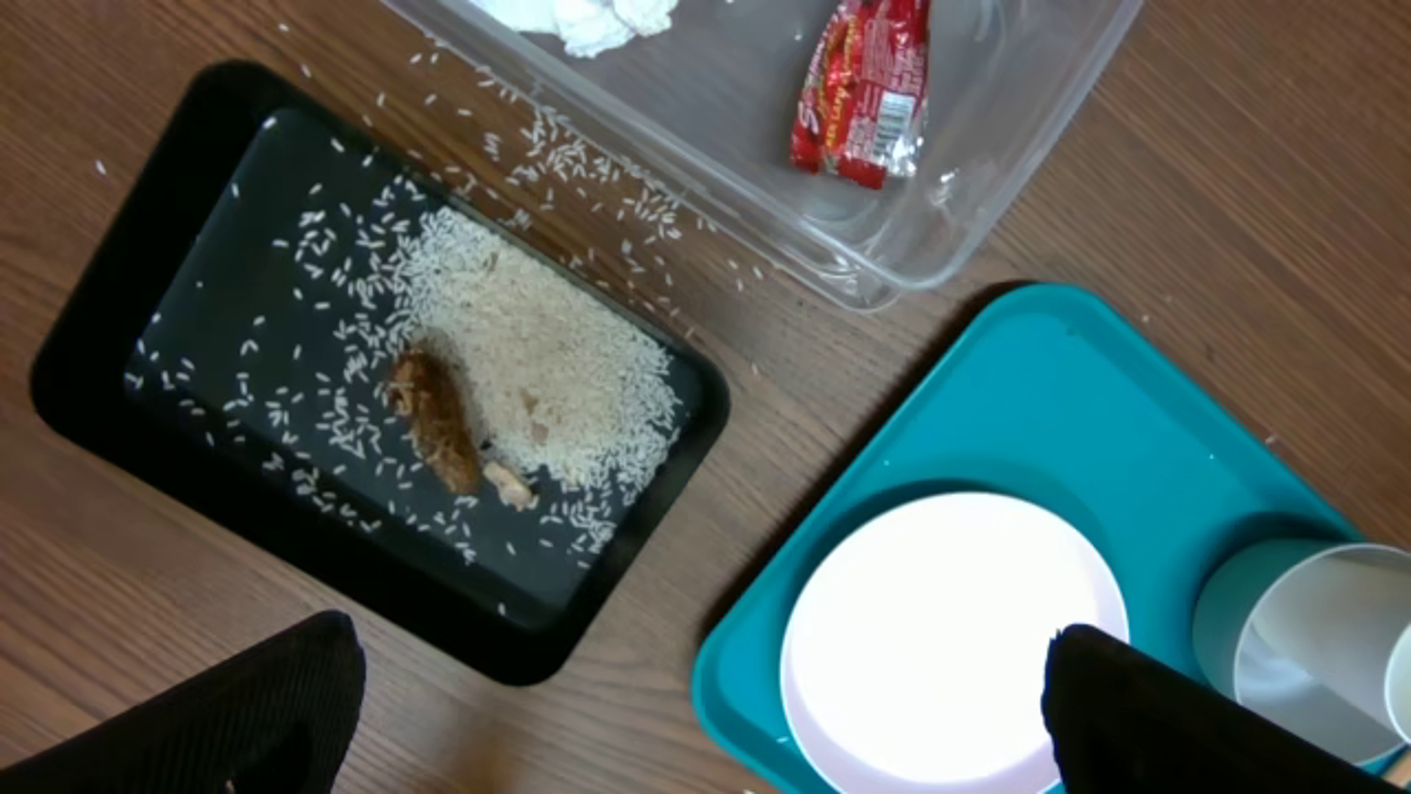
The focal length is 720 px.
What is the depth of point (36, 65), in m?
0.328
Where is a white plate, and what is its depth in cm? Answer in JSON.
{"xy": [938, 598], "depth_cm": 38.8}
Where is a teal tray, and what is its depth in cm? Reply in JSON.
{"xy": [1054, 417], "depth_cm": 38.0}
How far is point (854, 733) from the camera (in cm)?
39.6
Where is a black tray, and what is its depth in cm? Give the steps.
Pixel: (188, 274)
Opposite edges: (115, 221), (638, 548)
Apparent span = √((638 - 115)² + (548 - 221)²) = 617 px
Physical span ≈ 28.3 cm
Distance = focal length · physical span / apparent span = 720 · 28.3 / 617 = 33.0 cm
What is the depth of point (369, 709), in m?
0.383
